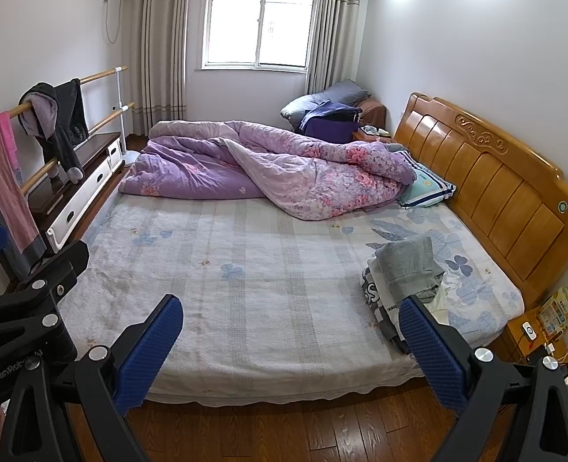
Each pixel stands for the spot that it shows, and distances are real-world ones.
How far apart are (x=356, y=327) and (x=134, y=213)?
1104 mm

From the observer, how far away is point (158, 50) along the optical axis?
2.548m

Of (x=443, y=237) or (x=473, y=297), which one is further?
(x=443, y=237)

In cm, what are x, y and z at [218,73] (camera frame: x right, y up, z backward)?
(-85.0, 200.9, -300.5)

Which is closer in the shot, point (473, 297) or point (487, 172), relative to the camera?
point (473, 297)

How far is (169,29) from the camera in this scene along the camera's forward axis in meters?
2.427

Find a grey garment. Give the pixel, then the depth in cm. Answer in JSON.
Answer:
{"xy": [408, 267], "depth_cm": 80.0}

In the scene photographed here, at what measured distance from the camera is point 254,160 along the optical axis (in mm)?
1402

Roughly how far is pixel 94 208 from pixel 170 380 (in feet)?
6.270

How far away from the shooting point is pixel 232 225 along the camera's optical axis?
3.998ft

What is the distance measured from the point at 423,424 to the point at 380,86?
3.115 m

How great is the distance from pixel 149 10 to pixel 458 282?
395.1 centimetres

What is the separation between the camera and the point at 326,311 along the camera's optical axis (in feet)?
2.940

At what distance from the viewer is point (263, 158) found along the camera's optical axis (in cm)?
144.6

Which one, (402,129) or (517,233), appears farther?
(402,129)

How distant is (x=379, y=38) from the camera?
247.6cm

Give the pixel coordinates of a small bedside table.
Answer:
(536,331)

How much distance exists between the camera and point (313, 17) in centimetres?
264.0

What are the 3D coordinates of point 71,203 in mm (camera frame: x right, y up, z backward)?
(-1599, 191, -1571)
